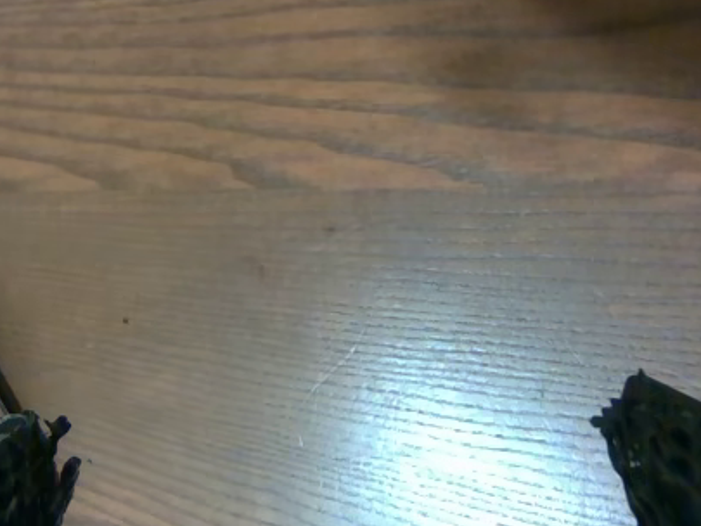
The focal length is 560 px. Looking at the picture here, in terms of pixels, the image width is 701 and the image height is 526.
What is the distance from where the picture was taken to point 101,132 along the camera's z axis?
0.892 feet

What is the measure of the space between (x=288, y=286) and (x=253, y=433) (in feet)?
0.236

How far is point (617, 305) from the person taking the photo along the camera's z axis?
0.197 meters

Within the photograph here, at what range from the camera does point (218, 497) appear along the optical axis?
0.887 feet

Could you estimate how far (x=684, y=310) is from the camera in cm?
19.0

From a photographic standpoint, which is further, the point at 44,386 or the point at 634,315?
the point at 44,386

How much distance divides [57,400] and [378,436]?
0.615 feet

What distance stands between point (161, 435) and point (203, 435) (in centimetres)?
2.6

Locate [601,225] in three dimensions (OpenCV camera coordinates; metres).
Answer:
(0.085, -0.013, 0.196)

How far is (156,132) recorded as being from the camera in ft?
0.852

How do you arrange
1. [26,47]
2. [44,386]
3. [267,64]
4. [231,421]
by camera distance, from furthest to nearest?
1. [44,386]
2. [26,47]
3. [231,421]
4. [267,64]

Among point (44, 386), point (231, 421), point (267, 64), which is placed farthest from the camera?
point (44, 386)

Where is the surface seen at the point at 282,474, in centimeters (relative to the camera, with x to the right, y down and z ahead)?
(-3.1, 9.6, 25.5)

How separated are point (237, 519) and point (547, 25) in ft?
0.815

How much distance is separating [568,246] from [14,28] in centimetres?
29.8

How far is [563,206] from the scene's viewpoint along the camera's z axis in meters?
0.200

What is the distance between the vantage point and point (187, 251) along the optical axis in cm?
26.0

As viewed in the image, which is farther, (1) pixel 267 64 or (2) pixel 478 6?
(1) pixel 267 64

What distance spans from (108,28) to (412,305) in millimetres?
199

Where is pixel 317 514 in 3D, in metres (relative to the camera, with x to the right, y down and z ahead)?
(-0.015, 0.111, 0.251)

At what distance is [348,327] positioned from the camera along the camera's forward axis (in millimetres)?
235

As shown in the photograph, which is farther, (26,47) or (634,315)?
(26,47)

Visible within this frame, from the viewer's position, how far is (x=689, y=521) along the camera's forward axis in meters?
0.073
